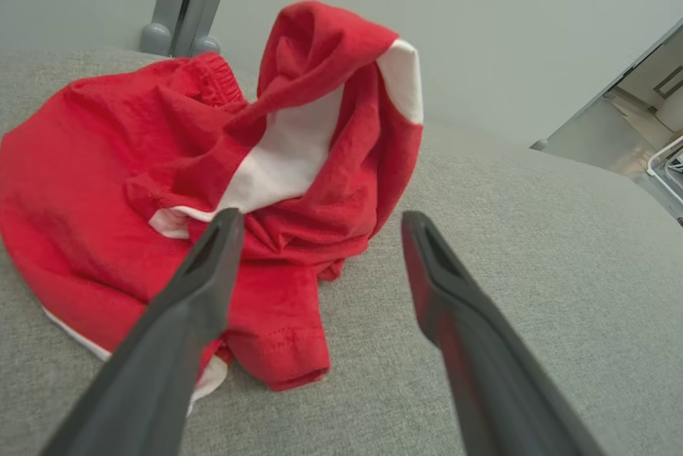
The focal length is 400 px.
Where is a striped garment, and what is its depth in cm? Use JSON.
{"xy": [110, 221], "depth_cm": 17.8}
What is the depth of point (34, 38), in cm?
51.9
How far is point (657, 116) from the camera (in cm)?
382.4
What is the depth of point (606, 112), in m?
3.30
